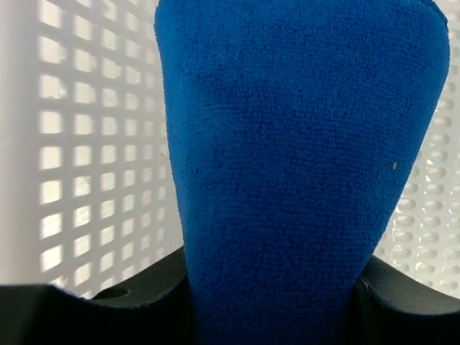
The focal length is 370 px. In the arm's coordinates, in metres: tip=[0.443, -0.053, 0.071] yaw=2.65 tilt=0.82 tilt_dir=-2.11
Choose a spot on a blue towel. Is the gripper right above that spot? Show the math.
Blue towel: pixel (304, 60)
Where the gripper would land: (274, 226)
Error right in the image ≈ 0.003 m
Error up in the image ≈ 0.047 m
Image right, in the arm's axes = (cos(yaw), sin(yaw)) = (cos(2.65), sin(2.65)) = (-0.882, 0.472)
Image up, in the arm's axes = (-sin(yaw), cos(yaw)) = (-0.472, -0.882)
Move = error right · image right + error up · image up = 0.003 · (-0.882, 0.472) + 0.047 · (-0.472, -0.882) = (-0.025, -0.040) m
Goal = tip + move = (0.443, -0.053) + (-0.025, -0.040) = (0.418, -0.093) m
Length of the move = √((-0.025)² + (-0.040)²) = 0.047 m
Lined up (within 0.02 m)? 0.047 ≥ 0.02, so no
